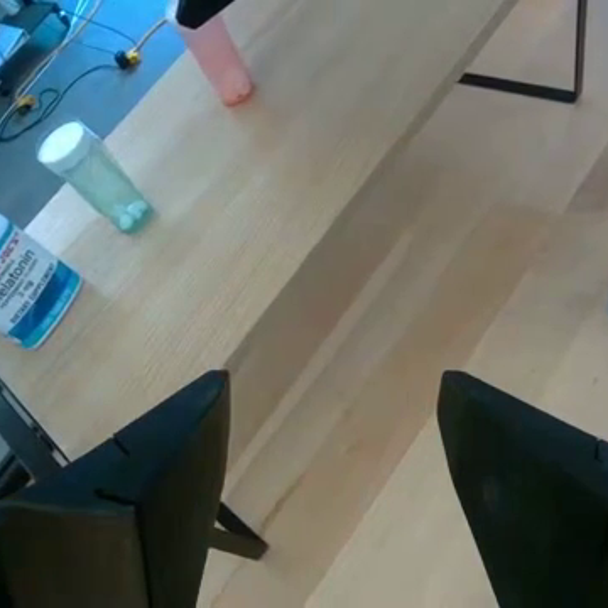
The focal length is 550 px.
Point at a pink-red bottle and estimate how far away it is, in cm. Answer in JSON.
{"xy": [208, 41], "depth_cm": 29.5}
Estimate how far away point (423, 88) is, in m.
0.275
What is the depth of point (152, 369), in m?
0.257
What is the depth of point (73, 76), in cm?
277.6
